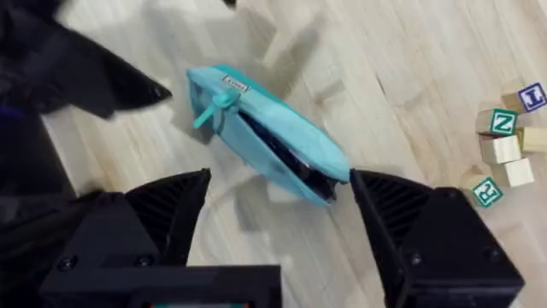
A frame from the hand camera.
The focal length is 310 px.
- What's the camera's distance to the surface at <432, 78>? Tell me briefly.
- Along the camera's viewing axis, the surface at <432, 78> is 16.4 inches out.
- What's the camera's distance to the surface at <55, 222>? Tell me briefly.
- Along the camera's viewing axis, the surface at <55, 222> is 14.5 inches out.
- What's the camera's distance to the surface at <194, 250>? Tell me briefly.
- Along the camera's viewing axis, the surface at <194, 250> is 17.1 inches out.
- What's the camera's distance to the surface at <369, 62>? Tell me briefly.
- Along the camera's viewing axis, the surface at <369, 62> is 16.6 inches out.
